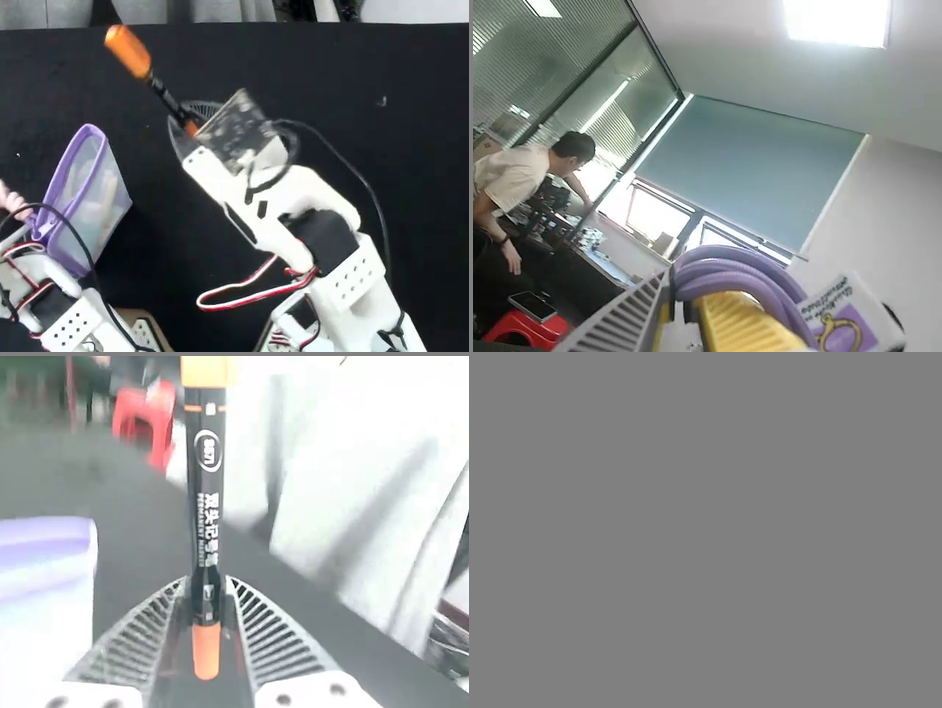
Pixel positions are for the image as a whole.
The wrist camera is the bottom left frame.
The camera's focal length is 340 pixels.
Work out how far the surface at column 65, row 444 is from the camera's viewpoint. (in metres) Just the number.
0.609

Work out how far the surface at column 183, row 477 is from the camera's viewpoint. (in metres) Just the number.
0.632

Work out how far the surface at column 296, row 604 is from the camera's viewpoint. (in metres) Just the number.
0.479

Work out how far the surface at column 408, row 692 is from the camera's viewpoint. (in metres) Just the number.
0.423

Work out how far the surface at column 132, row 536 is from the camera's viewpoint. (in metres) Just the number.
0.491

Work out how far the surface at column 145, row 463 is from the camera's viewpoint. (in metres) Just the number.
0.633

